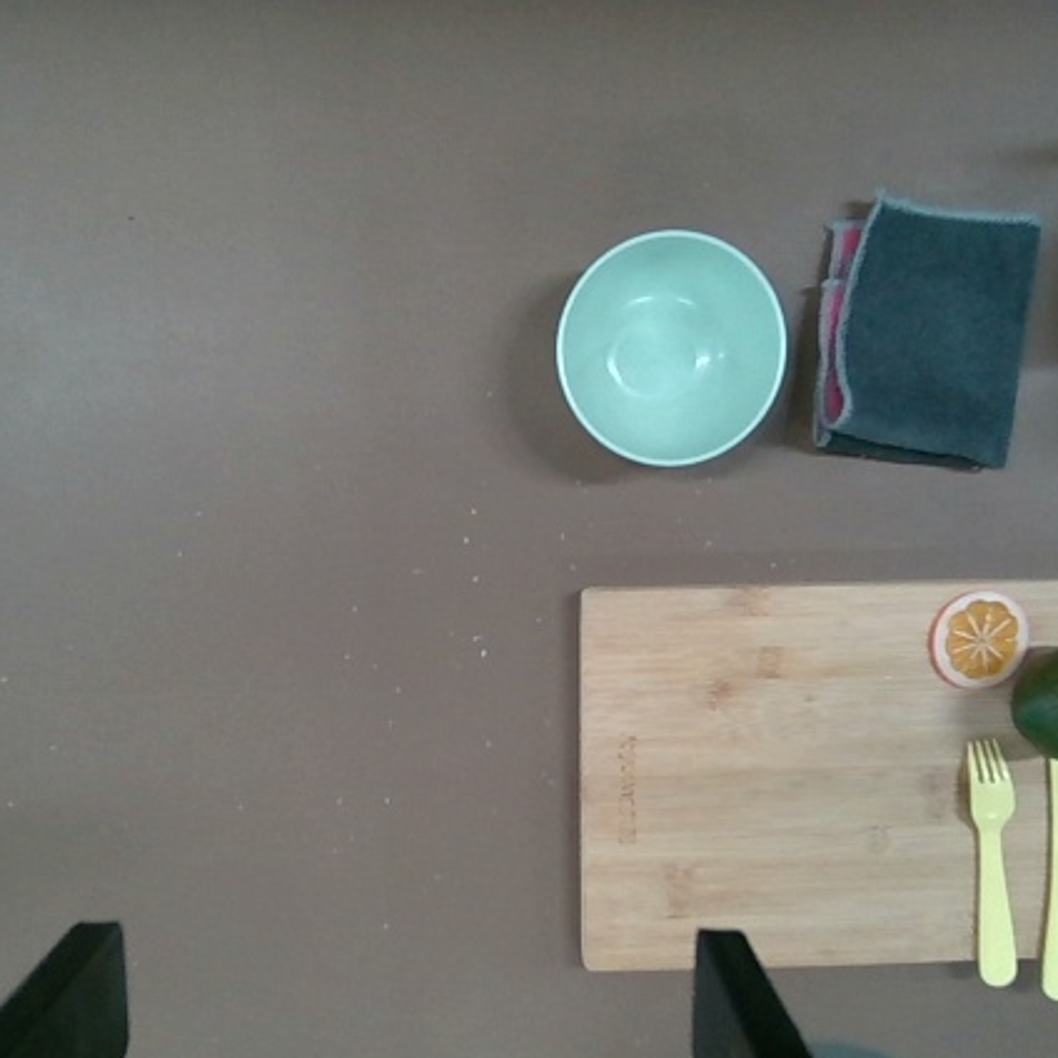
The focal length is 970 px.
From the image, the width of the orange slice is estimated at 5.7cm.
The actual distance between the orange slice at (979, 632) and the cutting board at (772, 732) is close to 13.3cm.
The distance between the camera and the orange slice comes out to 56.0cm.
